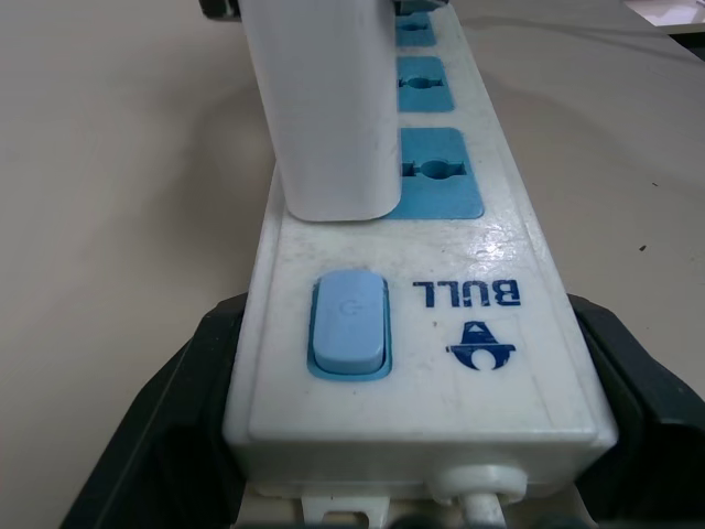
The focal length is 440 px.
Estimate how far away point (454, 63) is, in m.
0.135
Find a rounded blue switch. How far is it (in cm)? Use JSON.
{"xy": [348, 341], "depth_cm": 6.6}
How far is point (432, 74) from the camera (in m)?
0.128
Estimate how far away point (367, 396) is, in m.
0.064
